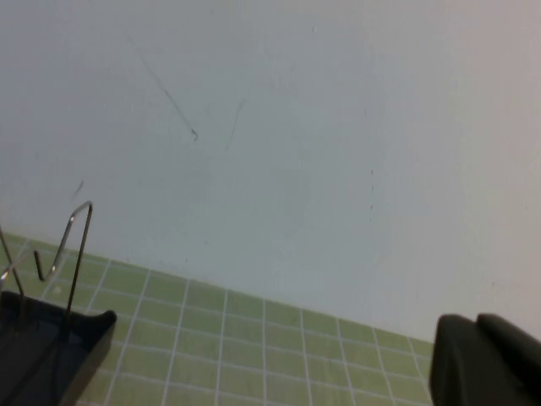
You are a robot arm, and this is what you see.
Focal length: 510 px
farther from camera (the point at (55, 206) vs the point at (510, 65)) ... the point at (55, 206)
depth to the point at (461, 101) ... 527 mm
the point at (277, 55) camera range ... 511 mm
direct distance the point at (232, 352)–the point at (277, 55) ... 308 mm
